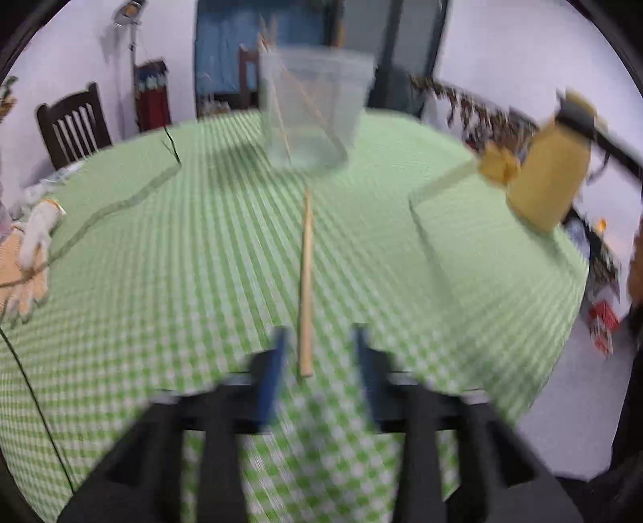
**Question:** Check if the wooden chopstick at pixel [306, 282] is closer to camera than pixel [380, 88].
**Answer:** Yes.

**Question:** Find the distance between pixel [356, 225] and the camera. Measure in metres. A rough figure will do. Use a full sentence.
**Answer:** The depth of pixel [356, 225] is 0.27m.

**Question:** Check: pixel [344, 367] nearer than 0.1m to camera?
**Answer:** No.

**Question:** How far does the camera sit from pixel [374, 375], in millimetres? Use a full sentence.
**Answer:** From where the picture was taken, pixel [374, 375] is about 82mm away.

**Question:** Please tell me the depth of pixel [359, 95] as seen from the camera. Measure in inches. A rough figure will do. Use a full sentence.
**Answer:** Pixel [359, 95] lies at roughly 11in from the camera.

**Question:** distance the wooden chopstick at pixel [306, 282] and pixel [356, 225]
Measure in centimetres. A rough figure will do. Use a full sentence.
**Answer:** The segment joining the wooden chopstick at pixel [306, 282] and pixel [356, 225] has a length of 10cm.

